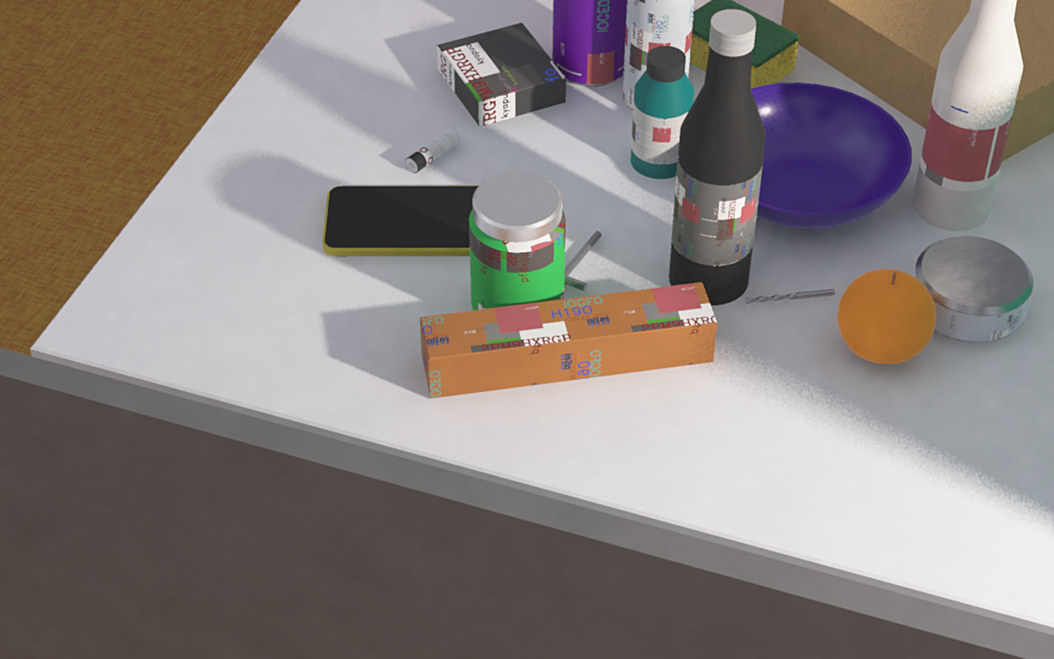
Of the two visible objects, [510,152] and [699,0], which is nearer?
[510,152]

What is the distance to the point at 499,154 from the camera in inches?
59.94

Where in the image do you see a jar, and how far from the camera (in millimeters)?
(516,241), 1310 millimeters

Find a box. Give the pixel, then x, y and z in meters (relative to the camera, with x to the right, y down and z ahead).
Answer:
(567, 339), at (0.028, 0.007, 1.312)

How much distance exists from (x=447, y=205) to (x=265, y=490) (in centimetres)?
41.3

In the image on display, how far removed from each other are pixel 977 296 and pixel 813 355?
0.124m

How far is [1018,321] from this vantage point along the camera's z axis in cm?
136.6

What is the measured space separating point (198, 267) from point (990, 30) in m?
0.606

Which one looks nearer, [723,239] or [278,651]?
[278,651]

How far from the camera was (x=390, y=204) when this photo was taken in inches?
57.64

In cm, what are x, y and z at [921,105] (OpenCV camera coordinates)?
(32.1, -18.2, 154.0)

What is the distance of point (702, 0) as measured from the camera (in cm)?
168.0

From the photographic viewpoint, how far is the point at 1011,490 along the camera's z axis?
1267mm

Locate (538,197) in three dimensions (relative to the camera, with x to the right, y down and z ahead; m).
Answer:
(0.008, -0.093, 1.325)

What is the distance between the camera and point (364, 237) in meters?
1.436

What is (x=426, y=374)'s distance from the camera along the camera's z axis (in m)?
1.329

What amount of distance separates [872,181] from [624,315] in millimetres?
275

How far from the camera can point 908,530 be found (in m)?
1.242

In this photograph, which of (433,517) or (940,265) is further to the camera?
(940,265)
